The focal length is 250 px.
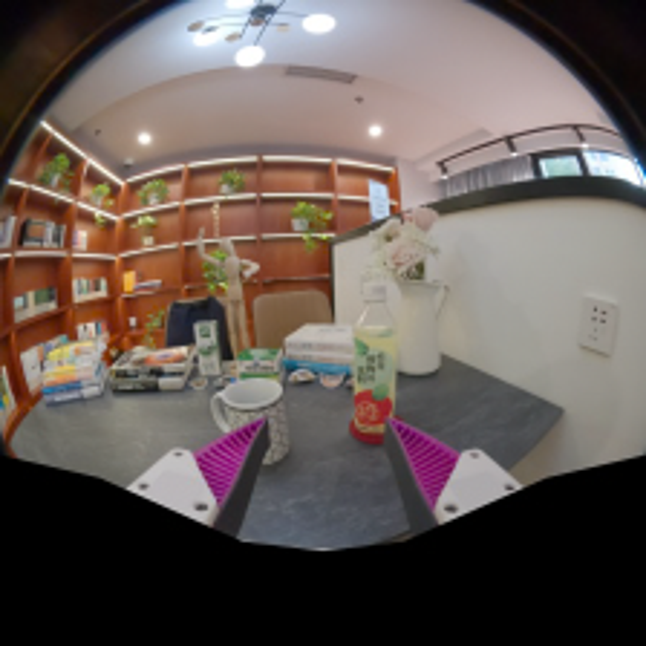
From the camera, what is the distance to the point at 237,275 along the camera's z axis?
1.749 feet

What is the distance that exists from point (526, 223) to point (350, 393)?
488mm

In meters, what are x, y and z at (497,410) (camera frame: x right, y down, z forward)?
(0.293, 0.151, 0.330)

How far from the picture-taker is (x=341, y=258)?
1.339 m

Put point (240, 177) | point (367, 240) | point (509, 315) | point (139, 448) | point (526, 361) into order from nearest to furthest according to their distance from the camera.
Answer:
point (139, 448) < point (526, 361) < point (509, 315) < point (367, 240) < point (240, 177)

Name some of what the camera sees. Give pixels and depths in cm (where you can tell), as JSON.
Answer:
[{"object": "clear plastic bottle", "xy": [373, 367]}, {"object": "grey table", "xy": [318, 485], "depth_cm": 23.8}, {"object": "white mug", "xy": [255, 410]}, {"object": "white pitcher-like container", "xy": [422, 324], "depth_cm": 50.6}, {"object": "tissue box", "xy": [318, 347], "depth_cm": 56.0}]

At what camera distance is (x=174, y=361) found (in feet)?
1.704

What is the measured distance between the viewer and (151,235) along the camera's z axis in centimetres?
208.1

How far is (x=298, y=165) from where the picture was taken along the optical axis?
234.7 cm

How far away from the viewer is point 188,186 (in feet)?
6.739

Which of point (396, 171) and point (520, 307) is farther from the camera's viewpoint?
point (396, 171)

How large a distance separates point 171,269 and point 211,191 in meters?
0.912

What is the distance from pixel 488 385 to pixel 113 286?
315.3 centimetres

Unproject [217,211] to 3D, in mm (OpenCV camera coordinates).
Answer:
(-1054, -1082, 2158)

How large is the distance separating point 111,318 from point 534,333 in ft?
10.814

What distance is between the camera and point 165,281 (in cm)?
224.8

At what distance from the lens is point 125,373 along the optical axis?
17.90 inches

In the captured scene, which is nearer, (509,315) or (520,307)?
(520,307)
